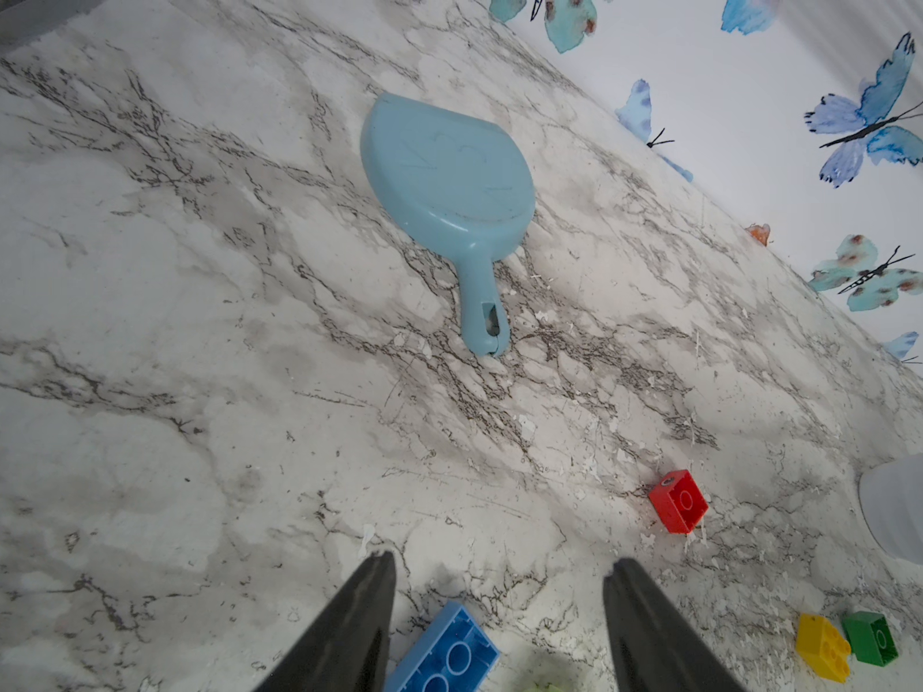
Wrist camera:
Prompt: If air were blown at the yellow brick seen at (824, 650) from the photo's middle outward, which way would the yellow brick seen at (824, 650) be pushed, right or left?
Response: right

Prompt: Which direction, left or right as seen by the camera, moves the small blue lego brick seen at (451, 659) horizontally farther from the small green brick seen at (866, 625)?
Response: left

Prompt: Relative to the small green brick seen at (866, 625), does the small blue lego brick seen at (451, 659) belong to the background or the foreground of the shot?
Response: the foreground

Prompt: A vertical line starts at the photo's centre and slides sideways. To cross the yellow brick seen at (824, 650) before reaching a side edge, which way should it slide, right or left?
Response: right

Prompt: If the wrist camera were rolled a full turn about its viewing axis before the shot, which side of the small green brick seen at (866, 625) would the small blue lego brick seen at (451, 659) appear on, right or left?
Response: left

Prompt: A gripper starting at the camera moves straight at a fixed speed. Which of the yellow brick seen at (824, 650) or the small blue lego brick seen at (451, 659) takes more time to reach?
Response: the yellow brick

